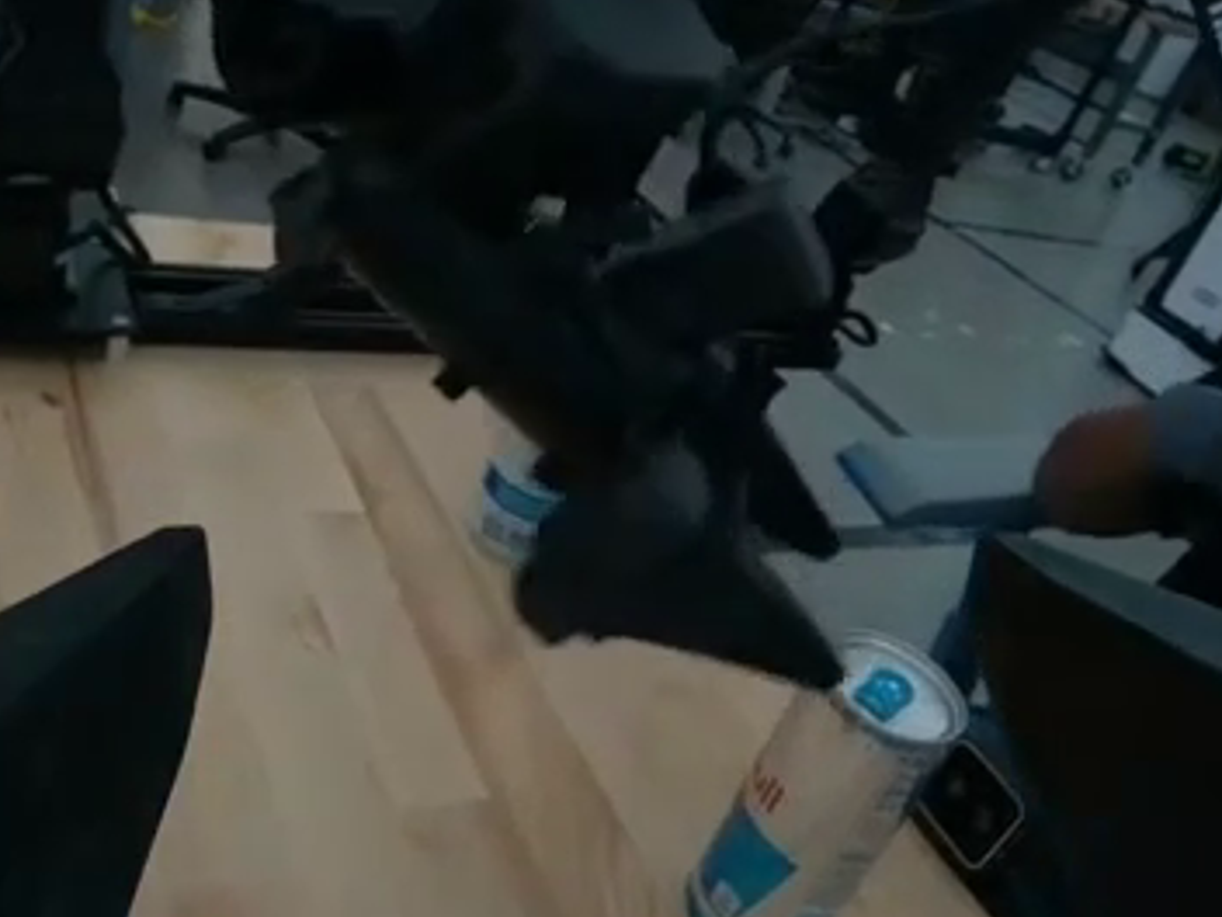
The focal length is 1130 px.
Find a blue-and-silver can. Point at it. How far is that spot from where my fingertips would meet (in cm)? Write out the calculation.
Where the fingertips would meet: at (621, 592), depth ≈ 11.0 cm
Blue-and-silver can: at (862, 738), depth ≈ 37.6 cm
Ahead = object depth - fingertip depth = 37.6 - 11.0 = 26.6 cm
Right of the fingertips ≈ 10.6 cm
Down from the fingertips ≈ 9.6 cm
Total distance = sqrt(ahead^2 + right^2 + down^2) = sqrt(26.6^2 + 10.6^2 + 9.6^2) = 30.2 cm
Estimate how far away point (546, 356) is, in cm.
33.2
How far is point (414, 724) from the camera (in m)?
0.49
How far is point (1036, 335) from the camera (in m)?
3.63
